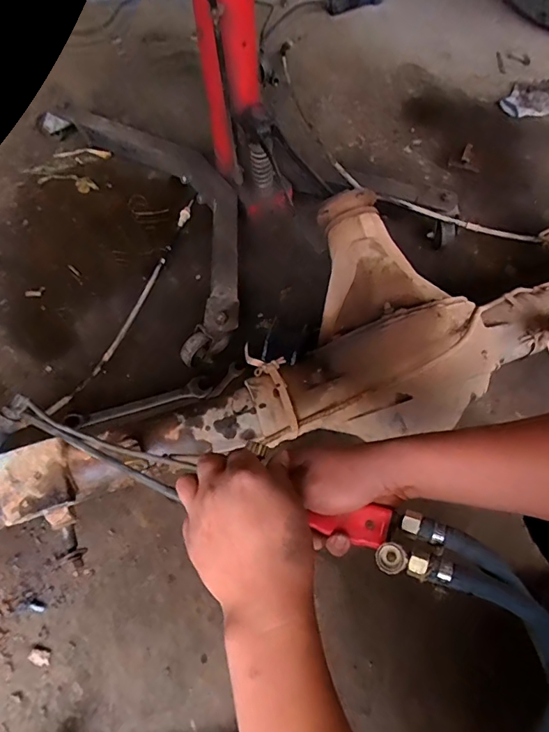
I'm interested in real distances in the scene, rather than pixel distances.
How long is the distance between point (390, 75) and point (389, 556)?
4.438 feet

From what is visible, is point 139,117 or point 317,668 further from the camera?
point 139,117

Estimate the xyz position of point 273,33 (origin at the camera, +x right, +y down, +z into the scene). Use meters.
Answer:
(-0.003, -0.972, 1.371)

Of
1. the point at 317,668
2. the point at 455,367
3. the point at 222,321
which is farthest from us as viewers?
the point at 222,321

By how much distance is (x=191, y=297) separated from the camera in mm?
936

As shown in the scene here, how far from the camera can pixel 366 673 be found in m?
0.601

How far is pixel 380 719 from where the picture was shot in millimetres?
577

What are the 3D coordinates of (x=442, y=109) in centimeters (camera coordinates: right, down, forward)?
(42.2, -64.4, 117.5)

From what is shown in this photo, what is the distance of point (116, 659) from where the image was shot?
0.627m

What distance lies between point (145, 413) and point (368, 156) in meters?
0.809

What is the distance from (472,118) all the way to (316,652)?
1.297 m

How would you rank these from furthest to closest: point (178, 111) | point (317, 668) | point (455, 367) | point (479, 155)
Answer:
point (178, 111) → point (479, 155) → point (455, 367) → point (317, 668)

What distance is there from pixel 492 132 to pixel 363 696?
121.3cm

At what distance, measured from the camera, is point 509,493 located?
35.2 centimetres

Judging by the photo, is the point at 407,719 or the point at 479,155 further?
the point at 479,155

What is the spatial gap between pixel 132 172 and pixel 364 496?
1009mm

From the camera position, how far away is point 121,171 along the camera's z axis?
1.110 meters

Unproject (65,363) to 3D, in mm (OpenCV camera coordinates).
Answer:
(-379, -4, 847)

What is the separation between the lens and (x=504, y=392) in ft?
2.741

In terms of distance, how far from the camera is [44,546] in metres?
0.698

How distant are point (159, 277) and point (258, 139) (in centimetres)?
32.7

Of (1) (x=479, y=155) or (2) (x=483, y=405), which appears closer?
(2) (x=483, y=405)

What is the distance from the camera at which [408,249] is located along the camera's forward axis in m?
1.021
